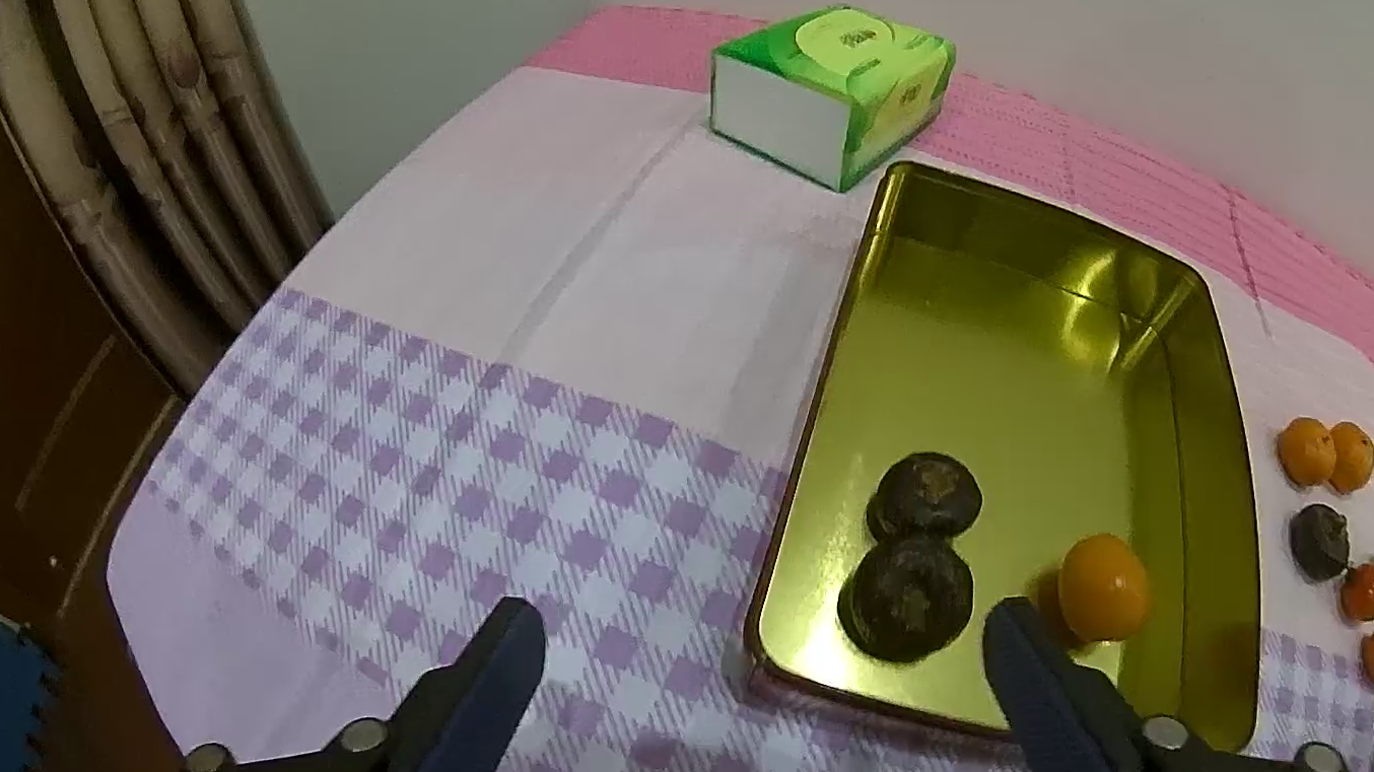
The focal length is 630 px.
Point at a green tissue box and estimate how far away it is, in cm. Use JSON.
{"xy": [827, 90], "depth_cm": 28.4}
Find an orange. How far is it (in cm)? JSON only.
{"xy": [1103, 580], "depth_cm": 19.3}
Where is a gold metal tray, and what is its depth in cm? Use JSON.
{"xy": [1008, 334], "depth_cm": 28.2}
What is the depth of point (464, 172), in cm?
32.3
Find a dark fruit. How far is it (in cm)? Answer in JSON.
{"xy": [906, 599], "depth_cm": 18.9}
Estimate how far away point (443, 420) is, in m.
0.236
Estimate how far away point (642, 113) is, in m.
0.362
